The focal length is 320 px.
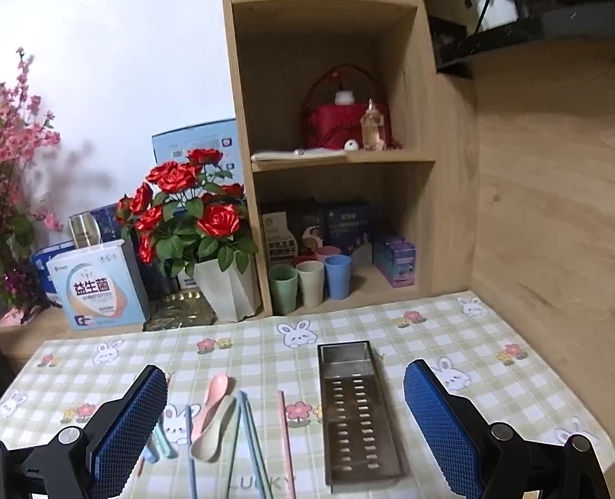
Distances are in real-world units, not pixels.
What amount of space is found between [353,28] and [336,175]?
0.476 meters

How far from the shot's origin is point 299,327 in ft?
2.262

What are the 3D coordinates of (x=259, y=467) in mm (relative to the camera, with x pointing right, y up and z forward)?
(-61, -297, 357)

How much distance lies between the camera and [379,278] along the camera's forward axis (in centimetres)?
94.4

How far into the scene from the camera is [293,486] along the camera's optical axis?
1.069ft

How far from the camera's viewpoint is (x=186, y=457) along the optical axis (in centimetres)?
36.8

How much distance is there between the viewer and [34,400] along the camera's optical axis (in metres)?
0.436

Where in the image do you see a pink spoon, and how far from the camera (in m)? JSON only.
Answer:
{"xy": [213, 398], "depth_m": 0.475}

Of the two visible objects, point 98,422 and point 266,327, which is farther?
point 266,327

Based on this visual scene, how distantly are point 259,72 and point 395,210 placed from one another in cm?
58.9

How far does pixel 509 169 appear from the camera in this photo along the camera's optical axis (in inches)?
22.68

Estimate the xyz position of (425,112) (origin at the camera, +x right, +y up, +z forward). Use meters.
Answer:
(0.280, 0.329, 0.665)

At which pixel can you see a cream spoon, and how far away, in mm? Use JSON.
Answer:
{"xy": [216, 439], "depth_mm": 396}

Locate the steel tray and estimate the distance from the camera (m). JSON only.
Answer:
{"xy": [360, 421], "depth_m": 0.427}

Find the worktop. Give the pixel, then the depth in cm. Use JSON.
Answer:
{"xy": [442, 334], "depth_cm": 61.7}

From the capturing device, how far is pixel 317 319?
71.5 cm

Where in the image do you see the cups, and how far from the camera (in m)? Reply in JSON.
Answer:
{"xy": [311, 280], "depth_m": 0.786}

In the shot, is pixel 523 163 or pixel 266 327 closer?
pixel 523 163

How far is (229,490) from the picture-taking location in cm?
31.9

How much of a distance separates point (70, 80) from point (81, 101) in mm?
106

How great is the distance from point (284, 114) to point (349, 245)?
0.458 metres

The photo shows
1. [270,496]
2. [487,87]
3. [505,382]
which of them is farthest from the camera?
[487,87]
